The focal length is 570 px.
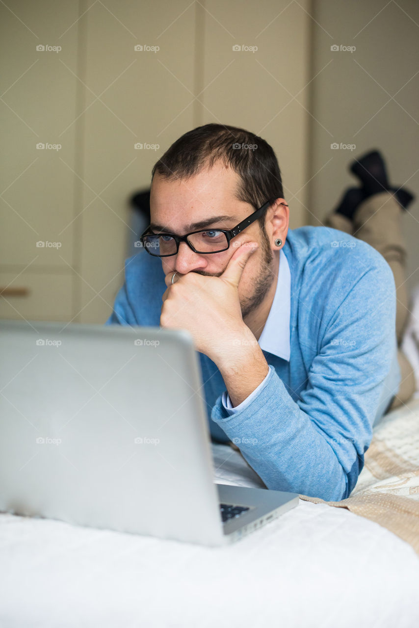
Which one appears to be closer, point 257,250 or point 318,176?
point 257,250

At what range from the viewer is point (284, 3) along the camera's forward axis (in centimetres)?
242

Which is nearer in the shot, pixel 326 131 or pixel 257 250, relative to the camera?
pixel 257 250

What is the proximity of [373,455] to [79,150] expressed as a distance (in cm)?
193

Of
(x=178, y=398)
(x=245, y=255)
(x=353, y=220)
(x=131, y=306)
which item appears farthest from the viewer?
(x=353, y=220)

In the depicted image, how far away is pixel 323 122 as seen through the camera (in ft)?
7.80

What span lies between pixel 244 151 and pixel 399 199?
1.12 meters

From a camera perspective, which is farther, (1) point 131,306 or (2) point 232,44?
(2) point 232,44

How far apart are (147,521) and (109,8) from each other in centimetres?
246

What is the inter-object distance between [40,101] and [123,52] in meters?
0.42

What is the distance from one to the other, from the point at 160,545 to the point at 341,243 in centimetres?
80

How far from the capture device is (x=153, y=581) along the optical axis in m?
0.51

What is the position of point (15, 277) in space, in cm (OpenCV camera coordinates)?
(-85, -16, 248)

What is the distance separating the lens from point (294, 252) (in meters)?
1.18

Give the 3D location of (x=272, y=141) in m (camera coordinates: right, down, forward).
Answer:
(0.27, -0.75, 2.47)

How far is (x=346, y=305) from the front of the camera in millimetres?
1005

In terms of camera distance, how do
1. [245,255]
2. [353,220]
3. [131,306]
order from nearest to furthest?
[245,255]
[131,306]
[353,220]

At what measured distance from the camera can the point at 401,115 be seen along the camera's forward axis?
7.05 feet

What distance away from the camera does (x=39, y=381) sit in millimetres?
537

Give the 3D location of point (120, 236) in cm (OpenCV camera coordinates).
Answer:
(-41, -36, 260)

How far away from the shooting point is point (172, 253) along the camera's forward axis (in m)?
1.06

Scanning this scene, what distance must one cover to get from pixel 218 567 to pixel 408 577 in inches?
7.7

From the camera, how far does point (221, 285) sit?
2.97ft
